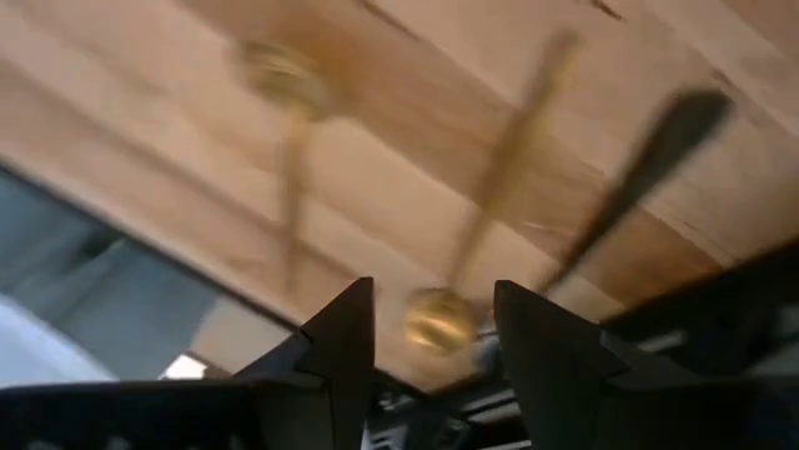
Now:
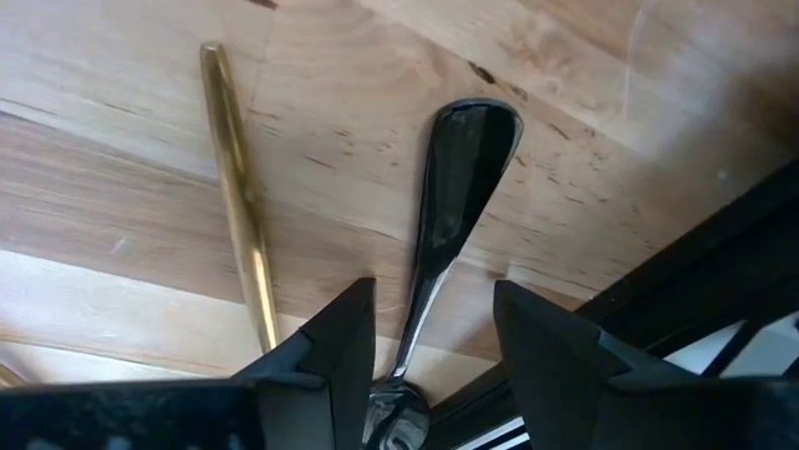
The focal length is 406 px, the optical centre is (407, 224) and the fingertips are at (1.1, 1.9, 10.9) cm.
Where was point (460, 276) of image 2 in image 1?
[637, 220]
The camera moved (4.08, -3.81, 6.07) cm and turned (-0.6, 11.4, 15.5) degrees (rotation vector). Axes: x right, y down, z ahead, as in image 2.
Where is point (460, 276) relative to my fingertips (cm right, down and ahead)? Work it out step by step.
In image 1: (637, 220)
Lens distortion: small
Corrected for the turn = (637, 220) rotated by (0.6, -11.4, -15.5) degrees = (532, 170)
Shift in y = 170 - 276 = -106 px
Pixels from centre = 170 - 224 = -54 px
Depth = (focal length · move down - pixels from centre · move ahead) / shift = (406 · (-3.81) - (-54) · 6.07) / (-106) = (-1546.86 - (-327.78)) / (-106) = -1219.08 / (-106) = 11.5 cm
Right of the camera = (x - centre x) · depth / focal length = (460 - 407) · 11.5 / 406 = 1.5 cm
Down from the camera = (y - centre y) · depth / focal length = (276 - 224) · 11.5 / 406 = 1.5 cm
Offset = (right, down, depth) - fingertips = (1.5, 1.5, 11.5) - (1.1, 1.9, 10.9) = (0.4, -0.4, 0.6) cm
Between the fingers? maybe
